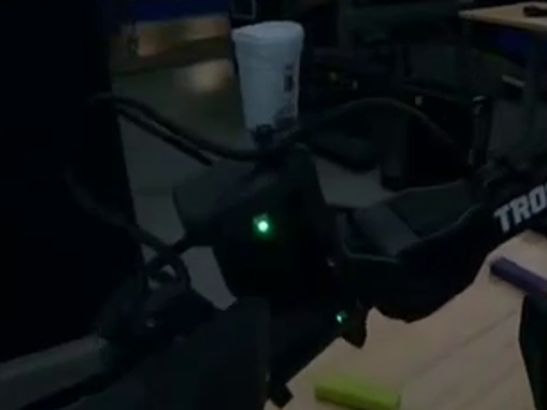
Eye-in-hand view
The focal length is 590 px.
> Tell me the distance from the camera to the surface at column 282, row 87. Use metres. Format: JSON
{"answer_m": 3.56}
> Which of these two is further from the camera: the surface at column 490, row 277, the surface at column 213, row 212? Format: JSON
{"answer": "surface at column 490, row 277"}
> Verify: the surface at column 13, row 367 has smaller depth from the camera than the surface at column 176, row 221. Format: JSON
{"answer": true}
